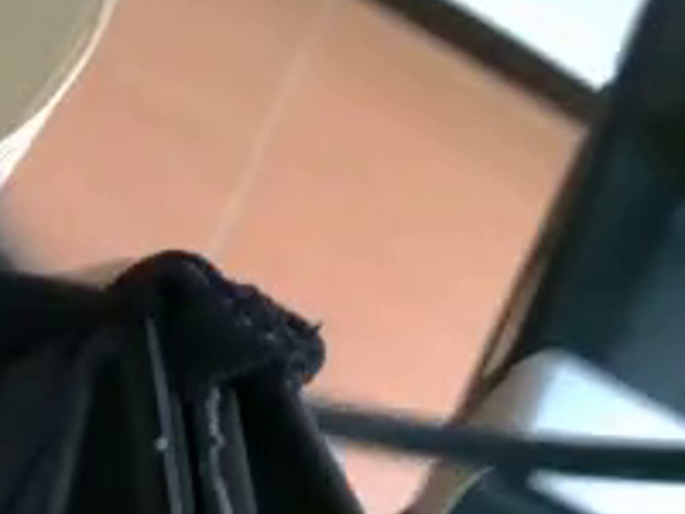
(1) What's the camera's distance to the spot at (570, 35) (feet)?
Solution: Somewhere near 5 feet.
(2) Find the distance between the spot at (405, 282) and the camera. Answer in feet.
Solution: Roughly 5 feet.
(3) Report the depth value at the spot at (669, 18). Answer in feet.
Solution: About 2 feet.
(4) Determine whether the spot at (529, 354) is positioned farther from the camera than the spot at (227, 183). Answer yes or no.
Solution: no
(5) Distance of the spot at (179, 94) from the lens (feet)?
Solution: It's about 5 feet away.
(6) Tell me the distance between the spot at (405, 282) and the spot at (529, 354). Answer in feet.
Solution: About 3 feet.
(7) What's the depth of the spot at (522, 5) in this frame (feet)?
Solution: It's roughly 5 feet from the lens.
